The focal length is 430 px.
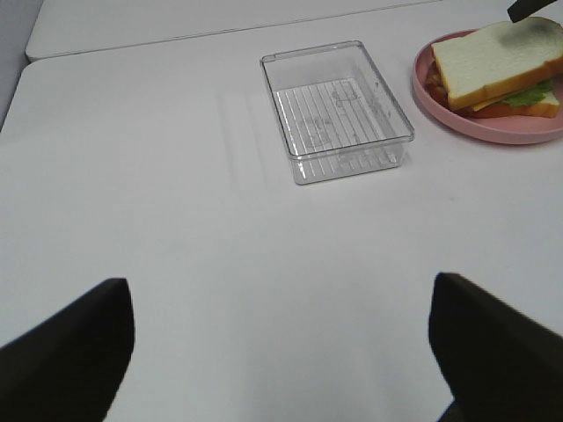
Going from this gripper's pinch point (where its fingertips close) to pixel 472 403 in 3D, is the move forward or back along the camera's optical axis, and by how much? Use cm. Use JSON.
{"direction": "back", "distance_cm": 2.1}

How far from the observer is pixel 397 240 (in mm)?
421

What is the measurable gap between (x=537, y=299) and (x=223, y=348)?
270 mm

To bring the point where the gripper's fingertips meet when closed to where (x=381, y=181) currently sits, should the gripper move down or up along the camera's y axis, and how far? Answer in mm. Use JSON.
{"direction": "up", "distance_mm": 43}

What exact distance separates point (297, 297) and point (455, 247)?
0.517 ft

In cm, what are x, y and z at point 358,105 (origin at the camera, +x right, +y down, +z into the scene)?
(10.0, -11.1, 55.5)

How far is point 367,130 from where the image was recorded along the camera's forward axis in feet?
1.718

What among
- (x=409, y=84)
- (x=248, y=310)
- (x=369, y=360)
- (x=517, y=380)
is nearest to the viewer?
(x=517, y=380)

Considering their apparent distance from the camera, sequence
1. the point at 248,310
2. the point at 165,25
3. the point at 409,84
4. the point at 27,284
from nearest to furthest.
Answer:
the point at 248,310 < the point at 27,284 < the point at 409,84 < the point at 165,25

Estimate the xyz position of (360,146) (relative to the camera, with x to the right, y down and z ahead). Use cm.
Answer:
(8.2, -4.6, 44.1)

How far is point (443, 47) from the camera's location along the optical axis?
543 mm

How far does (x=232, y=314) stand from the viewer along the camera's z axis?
1.244ft

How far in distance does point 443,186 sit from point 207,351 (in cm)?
28.9

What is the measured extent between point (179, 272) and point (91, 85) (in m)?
0.344

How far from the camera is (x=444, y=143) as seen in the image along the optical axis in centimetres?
50.3

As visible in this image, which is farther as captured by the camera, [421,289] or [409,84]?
[409,84]

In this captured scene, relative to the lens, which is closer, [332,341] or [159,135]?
[332,341]

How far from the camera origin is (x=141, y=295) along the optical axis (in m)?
0.395

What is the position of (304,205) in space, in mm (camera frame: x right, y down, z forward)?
(26, 14, 455)

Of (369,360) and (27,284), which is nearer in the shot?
(369,360)

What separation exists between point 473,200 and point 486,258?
0.228 ft

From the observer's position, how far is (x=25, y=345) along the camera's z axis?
3.27 inches

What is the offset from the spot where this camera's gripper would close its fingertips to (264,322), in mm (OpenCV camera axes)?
(-13, 80, 252)

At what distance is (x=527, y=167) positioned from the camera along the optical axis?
0.474 m

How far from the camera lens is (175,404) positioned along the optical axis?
0.334 m

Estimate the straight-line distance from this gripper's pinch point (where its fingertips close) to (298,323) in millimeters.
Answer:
262

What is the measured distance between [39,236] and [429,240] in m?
0.389
